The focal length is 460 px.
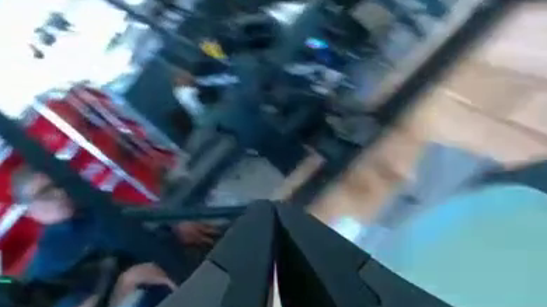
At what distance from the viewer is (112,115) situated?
8.536ft

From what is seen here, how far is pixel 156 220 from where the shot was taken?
2.813ft

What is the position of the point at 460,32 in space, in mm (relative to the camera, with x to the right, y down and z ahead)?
(312, -203, 787)

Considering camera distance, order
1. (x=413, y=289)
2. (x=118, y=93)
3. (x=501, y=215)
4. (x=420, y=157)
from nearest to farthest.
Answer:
(x=413, y=289), (x=501, y=215), (x=420, y=157), (x=118, y=93)

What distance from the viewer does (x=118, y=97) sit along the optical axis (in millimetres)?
2622

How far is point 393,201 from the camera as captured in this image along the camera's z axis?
0.621 m

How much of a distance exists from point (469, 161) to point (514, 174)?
0.255 ft

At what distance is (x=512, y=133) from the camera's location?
1.731 feet

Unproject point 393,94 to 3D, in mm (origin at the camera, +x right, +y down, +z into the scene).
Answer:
(207, -103, 814)

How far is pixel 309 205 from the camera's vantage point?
0.833m

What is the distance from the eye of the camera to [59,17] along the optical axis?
2.937 meters

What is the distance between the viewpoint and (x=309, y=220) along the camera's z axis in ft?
0.300

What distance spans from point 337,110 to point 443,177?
0.999 feet

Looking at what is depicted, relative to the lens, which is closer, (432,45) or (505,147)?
(505,147)

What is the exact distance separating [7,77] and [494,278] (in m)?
3.290

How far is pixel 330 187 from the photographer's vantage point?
2.694ft

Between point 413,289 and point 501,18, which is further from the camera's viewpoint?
point 501,18

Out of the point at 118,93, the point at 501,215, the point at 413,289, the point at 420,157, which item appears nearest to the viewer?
the point at 413,289

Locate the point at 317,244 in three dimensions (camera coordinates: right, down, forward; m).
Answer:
(0.007, 0.016, 0.081)

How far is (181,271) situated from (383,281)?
31.13 inches

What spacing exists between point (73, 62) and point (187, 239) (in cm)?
250.7

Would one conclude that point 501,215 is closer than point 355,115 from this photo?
Yes

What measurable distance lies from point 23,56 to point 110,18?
0.653 metres
